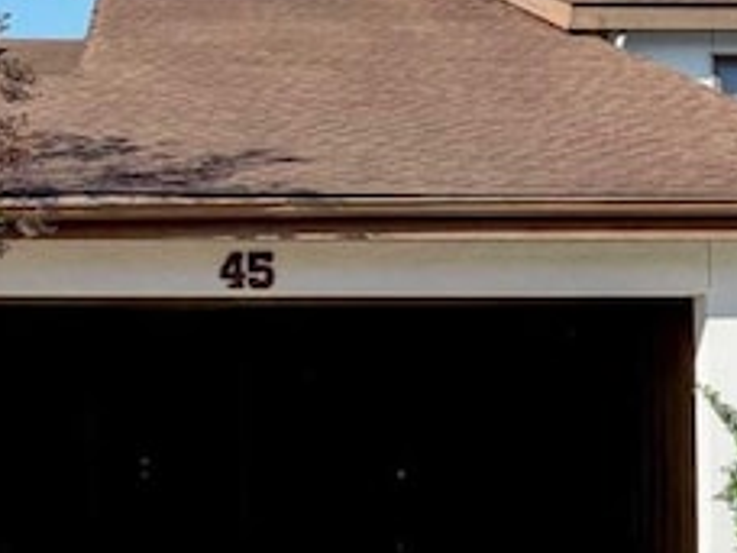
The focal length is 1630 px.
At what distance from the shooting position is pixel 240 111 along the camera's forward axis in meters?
12.6

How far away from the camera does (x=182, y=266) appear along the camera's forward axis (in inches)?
409

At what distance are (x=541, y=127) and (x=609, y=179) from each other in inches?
61.1

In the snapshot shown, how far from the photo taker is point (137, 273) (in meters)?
10.3

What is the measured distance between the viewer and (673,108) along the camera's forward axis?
13.1 meters

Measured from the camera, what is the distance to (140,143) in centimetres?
1149

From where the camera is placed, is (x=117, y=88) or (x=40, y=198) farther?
(x=117, y=88)

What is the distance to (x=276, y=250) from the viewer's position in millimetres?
10396

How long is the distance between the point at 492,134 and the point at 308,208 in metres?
2.32

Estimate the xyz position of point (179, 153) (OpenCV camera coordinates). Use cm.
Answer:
(-131, -85, 1125)

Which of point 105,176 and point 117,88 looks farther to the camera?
point 117,88

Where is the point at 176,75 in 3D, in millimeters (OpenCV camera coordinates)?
(-1636, -1706, 13781)

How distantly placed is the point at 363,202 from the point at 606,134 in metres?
2.68

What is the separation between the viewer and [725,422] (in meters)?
10.6

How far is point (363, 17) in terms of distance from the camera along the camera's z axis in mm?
16560

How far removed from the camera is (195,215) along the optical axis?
1004 centimetres

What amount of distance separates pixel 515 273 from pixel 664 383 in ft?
10.2

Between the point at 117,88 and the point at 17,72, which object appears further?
the point at 117,88

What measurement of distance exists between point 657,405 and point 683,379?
102 cm

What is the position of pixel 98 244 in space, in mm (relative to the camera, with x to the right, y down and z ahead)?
(-1707, -205, 10216)

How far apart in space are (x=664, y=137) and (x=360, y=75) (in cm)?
286
